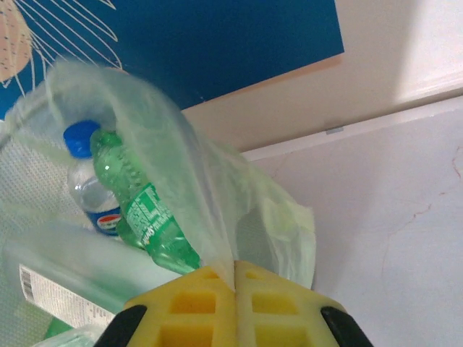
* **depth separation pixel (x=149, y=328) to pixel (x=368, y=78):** 265mm
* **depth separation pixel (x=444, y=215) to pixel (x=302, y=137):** 112mm
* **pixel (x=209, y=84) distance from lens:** 321mm
